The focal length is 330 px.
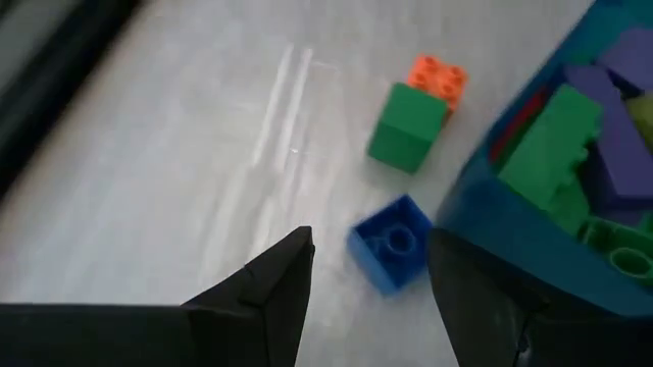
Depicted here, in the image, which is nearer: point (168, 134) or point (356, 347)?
point (356, 347)

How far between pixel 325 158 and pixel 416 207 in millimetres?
62

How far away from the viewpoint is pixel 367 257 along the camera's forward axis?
0.480 feet

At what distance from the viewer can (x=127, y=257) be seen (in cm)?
15.3

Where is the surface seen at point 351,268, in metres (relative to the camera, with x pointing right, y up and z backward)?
(0.011, -0.039, -0.161)

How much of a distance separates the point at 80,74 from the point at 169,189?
0.095 meters

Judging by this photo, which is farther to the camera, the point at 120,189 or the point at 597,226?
the point at 120,189

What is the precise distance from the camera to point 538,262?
4.95 inches

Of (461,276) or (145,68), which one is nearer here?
(461,276)

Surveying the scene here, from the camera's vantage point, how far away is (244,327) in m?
0.052

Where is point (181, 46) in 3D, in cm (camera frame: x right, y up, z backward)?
(-9.7, 9.3, -21.4)

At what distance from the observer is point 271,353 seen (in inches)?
2.59

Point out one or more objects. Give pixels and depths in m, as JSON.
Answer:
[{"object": "blue cube", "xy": [391, 243], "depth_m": 0.147}]

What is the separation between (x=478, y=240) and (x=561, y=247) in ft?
0.103

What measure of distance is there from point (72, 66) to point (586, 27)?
297 millimetres

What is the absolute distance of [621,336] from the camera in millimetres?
40

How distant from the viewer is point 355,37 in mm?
233

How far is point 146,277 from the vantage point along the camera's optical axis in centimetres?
14.9
